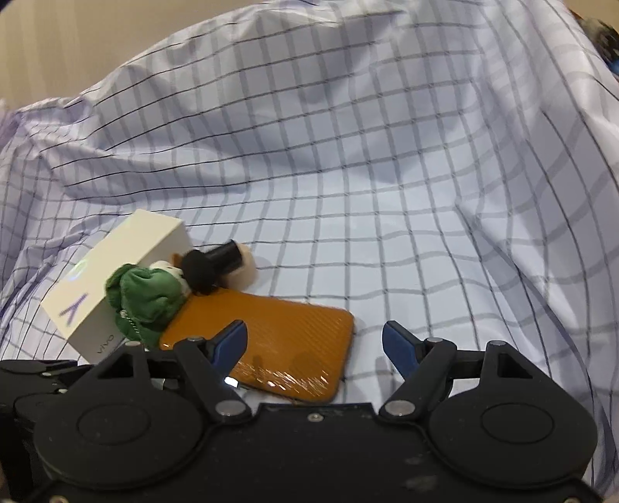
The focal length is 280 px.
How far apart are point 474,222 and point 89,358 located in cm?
41.1

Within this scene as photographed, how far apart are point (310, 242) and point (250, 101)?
20.5 cm

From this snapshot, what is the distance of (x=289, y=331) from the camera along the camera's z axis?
21.0 cm

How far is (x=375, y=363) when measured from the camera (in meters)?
0.19

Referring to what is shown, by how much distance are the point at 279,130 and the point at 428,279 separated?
0.869 feet

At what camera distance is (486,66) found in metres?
0.26

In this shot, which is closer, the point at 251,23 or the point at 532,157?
the point at 532,157

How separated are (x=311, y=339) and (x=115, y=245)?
239 millimetres

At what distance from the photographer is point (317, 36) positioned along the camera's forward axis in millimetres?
288

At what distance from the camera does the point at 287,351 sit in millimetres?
197

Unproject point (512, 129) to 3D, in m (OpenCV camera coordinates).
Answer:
(0.191, -0.124, 0.218)

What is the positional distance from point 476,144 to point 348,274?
22.4cm

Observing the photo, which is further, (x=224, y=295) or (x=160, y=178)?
(x=160, y=178)

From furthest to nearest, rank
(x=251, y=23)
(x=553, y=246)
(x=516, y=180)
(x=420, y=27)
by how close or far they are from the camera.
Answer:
(x=251, y=23) → (x=420, y=27) → (x=516, y=180) → (x=553, y=246)

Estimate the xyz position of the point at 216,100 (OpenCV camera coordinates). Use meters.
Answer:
(-0.137, -0.208, 0.333)

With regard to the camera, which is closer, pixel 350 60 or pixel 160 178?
pixel 350 60

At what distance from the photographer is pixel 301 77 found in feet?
1.06

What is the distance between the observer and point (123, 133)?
1.129 ft

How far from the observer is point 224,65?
310mm

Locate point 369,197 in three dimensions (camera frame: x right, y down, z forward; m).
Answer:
(0.065, -0.074, 0.360)

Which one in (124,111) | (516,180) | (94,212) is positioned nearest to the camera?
(516,180)

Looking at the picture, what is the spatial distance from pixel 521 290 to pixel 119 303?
35.9cm

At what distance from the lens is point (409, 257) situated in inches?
10.92
